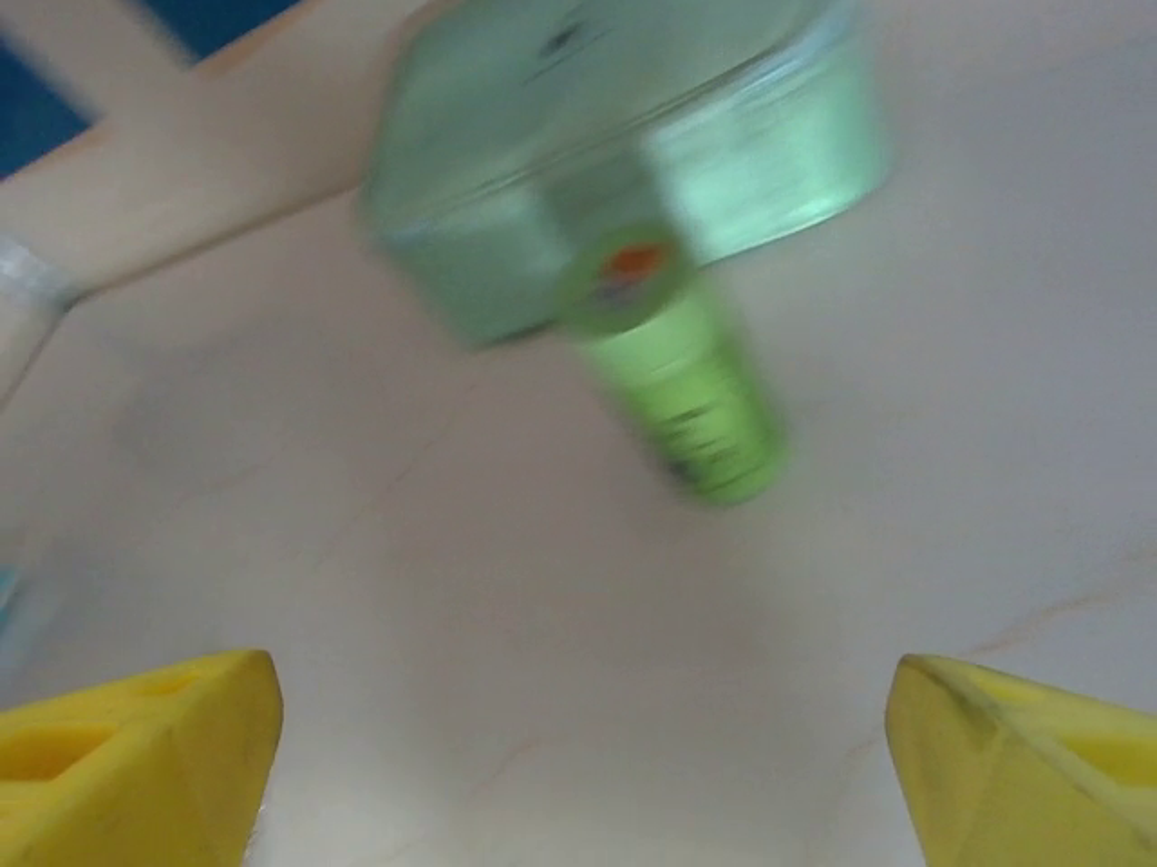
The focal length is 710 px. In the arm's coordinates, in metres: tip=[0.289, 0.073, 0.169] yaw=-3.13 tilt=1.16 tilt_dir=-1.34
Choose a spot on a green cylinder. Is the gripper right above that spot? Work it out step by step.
Green cylinder: at (644, 316)
Where the gripper would land: (824, 836)
Error right in the picture: about -0.006 m
Error up in the picture: about 0.118 m
Picture right, in the arm's axes = (cos(yaw), sin(yaw)) = (cos(-3.13), sin(-3.13)) = (-1.000, -0.012)
Picture up, in the arm's axes = (-sin(yaw), cos(yaw)) = (0.012, -1.000)
Move = error right * picture right + error up * picture up = -0.006 * (-1.000, -0.012) + 0.118 * (0.012, -1.000) = (0.007, -0.118) m
Goal = tip + move = (0.289, 0.073) + (0.007, -0.118) = (0.296, -0.045) m
Distance to move = sqrt(0.007^2 + (-0.118)^2) = 0.118 m
Lined up (within 0.02 m)? 0.118 >= 0.02, so no
